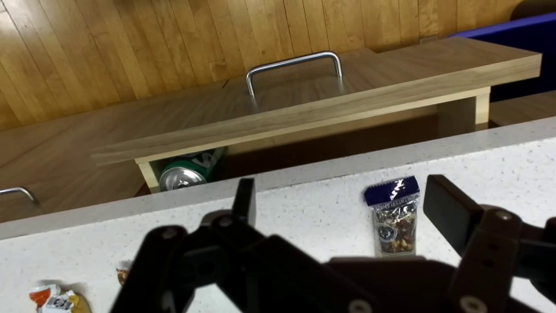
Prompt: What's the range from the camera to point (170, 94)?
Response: approximately 1.057 metres

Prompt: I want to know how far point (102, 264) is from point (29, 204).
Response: approximately 0.208 metres

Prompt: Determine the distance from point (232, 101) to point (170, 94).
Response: approximately 0.776 metres

